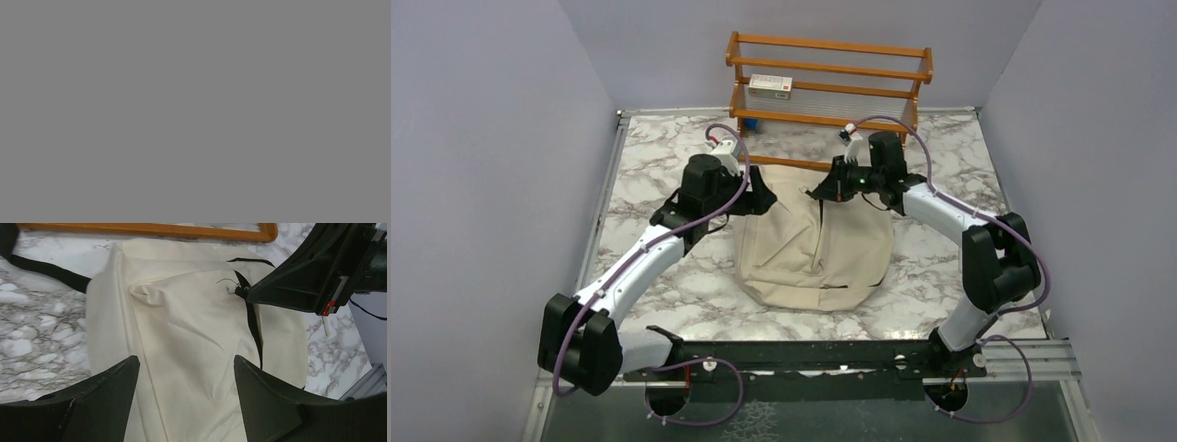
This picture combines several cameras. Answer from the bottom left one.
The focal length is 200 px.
1. From the wrist camera, does the black bag strap at <46, 271> show up left or right of the gripper?
left
2. Can you tell how far the black bag strap at <46, 271> is from the camera? No need to be exact.
11 inches
